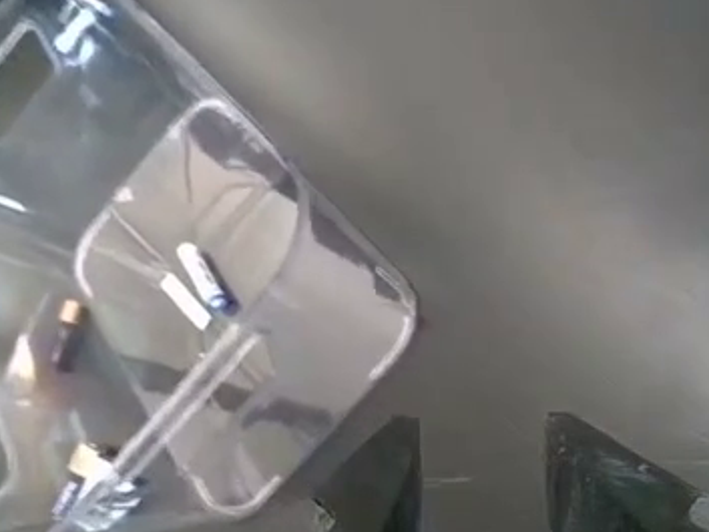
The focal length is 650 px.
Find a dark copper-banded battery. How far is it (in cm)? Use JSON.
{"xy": [71, 332], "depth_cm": 38.6}
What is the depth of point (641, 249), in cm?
25.7
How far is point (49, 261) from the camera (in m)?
0.391
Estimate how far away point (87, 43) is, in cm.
36.6
